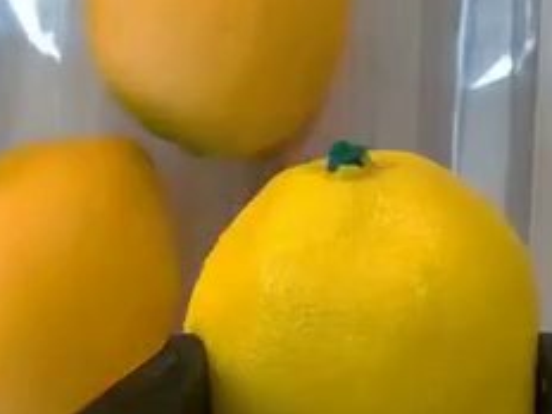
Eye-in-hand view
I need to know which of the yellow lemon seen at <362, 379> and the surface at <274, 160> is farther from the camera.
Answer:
The surface at <274, 160>.
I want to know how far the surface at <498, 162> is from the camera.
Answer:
0.176 m.
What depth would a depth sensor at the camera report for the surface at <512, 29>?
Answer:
0.177 m.
